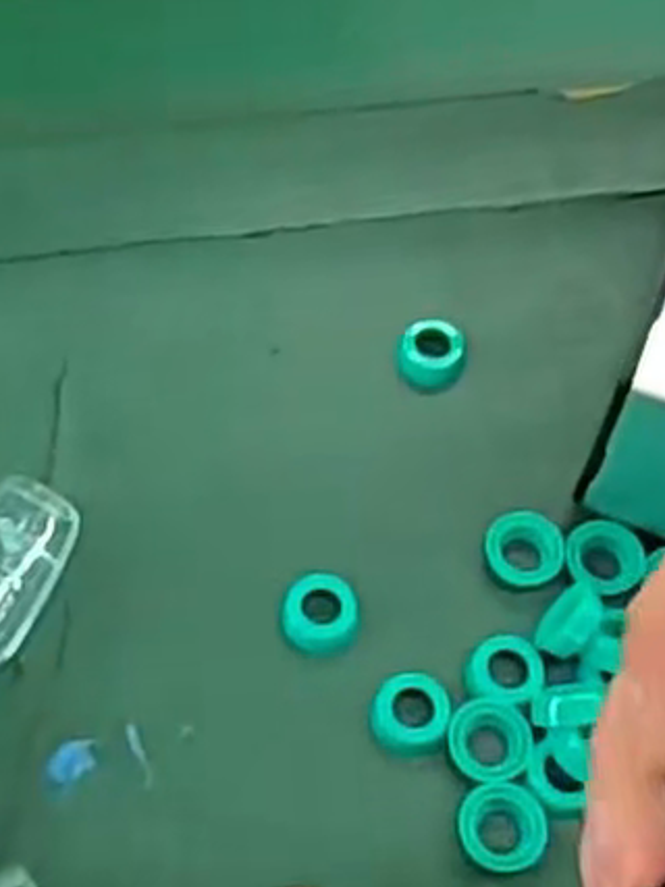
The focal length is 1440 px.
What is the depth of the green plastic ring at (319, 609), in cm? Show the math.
Edges: (319, 572), (319, 657)
Actual size ≈ 2.4 cm
Apparent size = 657 - 572 = 85 px
Depth = focal length × actual size / apparent size = 1440 × 2.4 / 85 = 40.7 cm
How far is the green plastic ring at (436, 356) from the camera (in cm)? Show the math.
Edges: (431, 318), (431, 393)
Actual size ≈ 2.3 cm
Apparent size = 393 - 318 = 75 px
Depth = focal length × actual size / apparent size = 1440 × 2.3 / 75 = 44.2 cm
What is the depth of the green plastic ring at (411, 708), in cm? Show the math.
Edges: (411, 672), (411, 755)
Actual size ≈ 2.3 cm
Apparent size = 755 - 672 = 83 px
Depth = focal length × actual size / apparent size = 1440 × 2.3 / 83 = 39.9 cm
